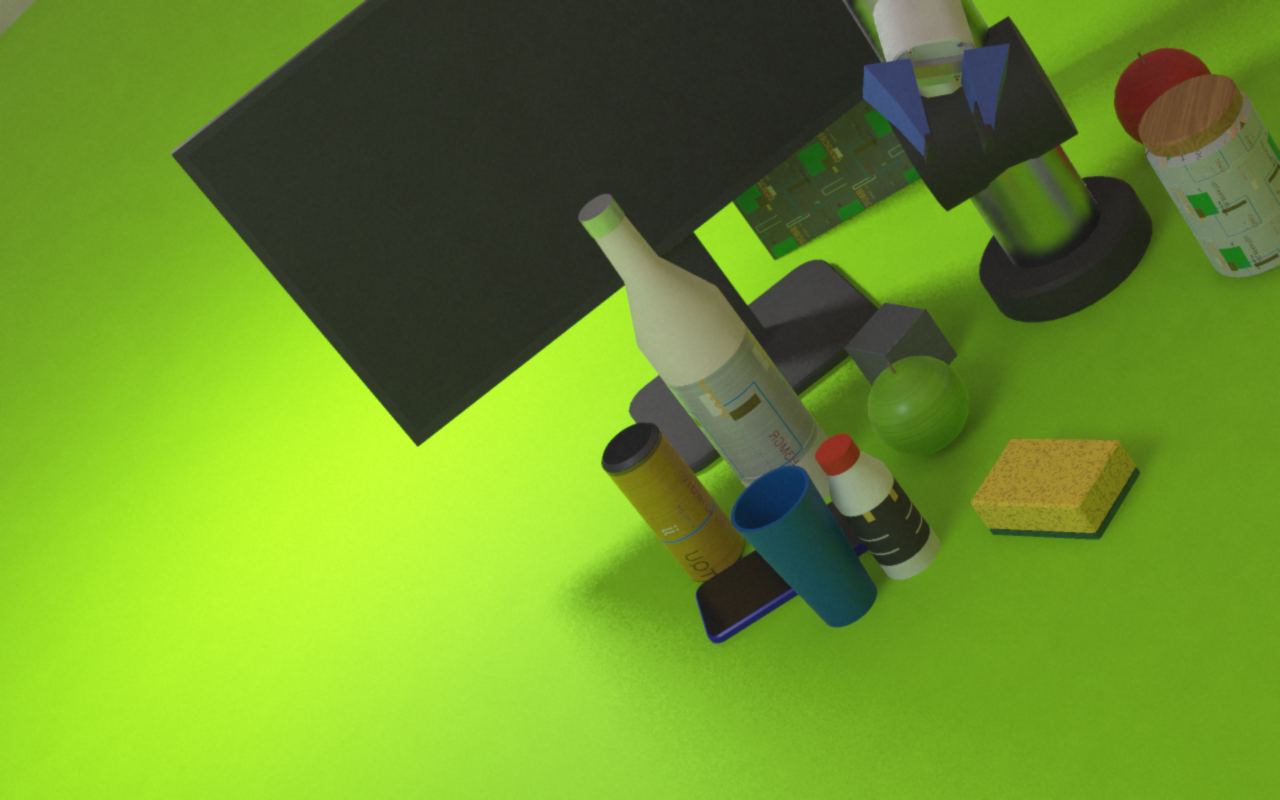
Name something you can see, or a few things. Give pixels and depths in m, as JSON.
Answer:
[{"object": "cube", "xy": [897, 339], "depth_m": 2.097}, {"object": "can", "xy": [672, 501], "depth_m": 2.049}]

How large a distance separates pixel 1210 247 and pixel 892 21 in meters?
0.338

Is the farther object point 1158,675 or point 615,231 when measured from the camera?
point 615,231

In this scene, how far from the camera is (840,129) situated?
7.715 feet

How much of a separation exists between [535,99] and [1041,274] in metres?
0.428

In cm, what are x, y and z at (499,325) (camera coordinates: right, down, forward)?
(-11.6, -6.2, 221.0)

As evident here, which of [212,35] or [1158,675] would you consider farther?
[212,35]

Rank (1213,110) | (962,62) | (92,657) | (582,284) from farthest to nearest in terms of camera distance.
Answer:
1. (92,657)
2. (582,284)
3. (1213,110)
4. (962,62)

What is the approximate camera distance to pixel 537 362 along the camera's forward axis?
8.346ft

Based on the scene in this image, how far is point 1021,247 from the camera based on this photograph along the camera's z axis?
2085 mm

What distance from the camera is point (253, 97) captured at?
2078 millimetres

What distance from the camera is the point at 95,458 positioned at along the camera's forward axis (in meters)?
2.991

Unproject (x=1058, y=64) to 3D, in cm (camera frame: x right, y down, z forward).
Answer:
(37.5, -30.1, 239.0)

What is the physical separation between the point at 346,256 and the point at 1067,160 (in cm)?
57.8

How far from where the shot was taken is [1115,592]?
180.4 centimetres

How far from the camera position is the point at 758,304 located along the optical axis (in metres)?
2.359

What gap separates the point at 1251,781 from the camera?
1.602 meters

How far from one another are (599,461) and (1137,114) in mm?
555
